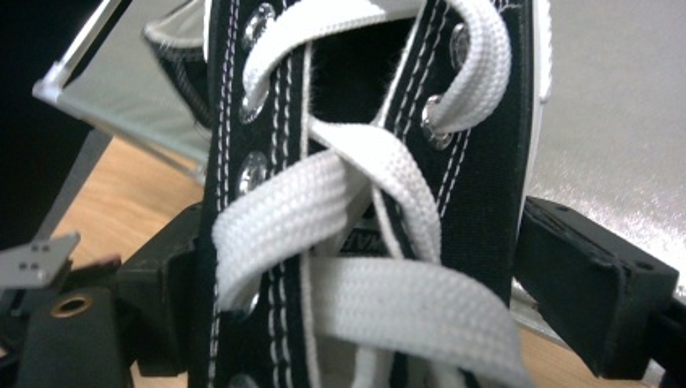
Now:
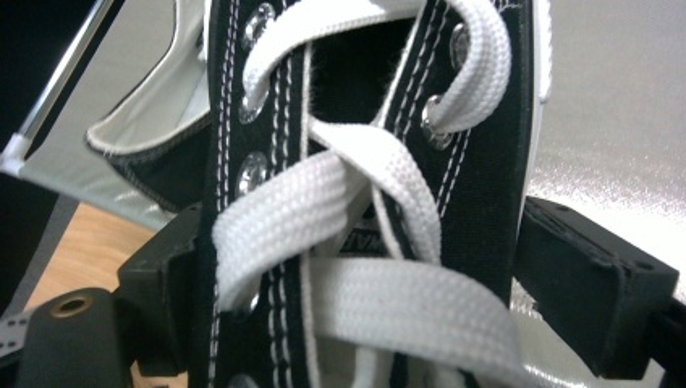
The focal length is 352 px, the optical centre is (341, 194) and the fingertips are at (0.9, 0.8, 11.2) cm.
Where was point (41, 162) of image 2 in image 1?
[79, 91]
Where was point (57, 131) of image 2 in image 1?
[96, 65]
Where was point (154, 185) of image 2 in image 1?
[201, 90]
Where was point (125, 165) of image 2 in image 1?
[178, 61]
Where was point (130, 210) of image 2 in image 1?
[164, 137]
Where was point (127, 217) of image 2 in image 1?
[160, 144]
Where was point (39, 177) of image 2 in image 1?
[77, 104]
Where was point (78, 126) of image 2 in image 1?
[118, 59]
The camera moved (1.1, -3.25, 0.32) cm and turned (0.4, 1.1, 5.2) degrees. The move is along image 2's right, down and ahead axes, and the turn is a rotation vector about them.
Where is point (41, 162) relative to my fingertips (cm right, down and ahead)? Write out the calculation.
Match in image 1: (79, 91)
Lens distortion: small
Corrected for the turn = (79, 91) rotated by (-0.4, -1.1, -5.2) degrees = (61, 117)
Disparity in y = 117 - 162 = -45 px
Pixels from centre = 117 - 194 = -77 px
Depth = (focal length * move down - pixels from centre * move ahead) / disparity = (352 * (-3.25) - (-77) * 0.32) / (-45) = (-1144 - (-24.64)) / (-45) = -1119.36 / (-45) = 24.9 cm
Right of the camera ~ -21.5 cm
Down from the camera ~ -2.3 cm
From the fingertips = (right, down, depth) - fingertips = (-21.5, -2.3, 24.9) - (0.9, 0.8, 11.2) = (-22.4, -3.1, 13.7) cm
Between the fingers? no
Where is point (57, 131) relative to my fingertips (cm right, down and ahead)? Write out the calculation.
Match in image 1: (96, 65)
Lens distortion: small
Corrected for the turn = (96, 65) rotated by (-0.4, -1.1, -5.2) degrees = (76, 89)
Disparity in y = 89 - 131 = -42 px
Pixels from centre = 89 - 194 = -105 px
Depth = (focal length * move down - pixels from centre * move ahead) / disparity = (352 * (-3.25) - (-105) * 0.32) / (-42) = (-1144 - (-33.6)) / (-42) = -1110.4 / (-42) = 26.4 cm
Right of the camera ~ -21.5 cm
Down from the camera ~ -4.8 cm
From the fingertips = (right, down, depth) - fingertips = (-21.5, -4.8, 26.4) - (0.9, 0.8, 11.2) = (-22.4, -5.6, 15.2) cm
Between the fingers? no
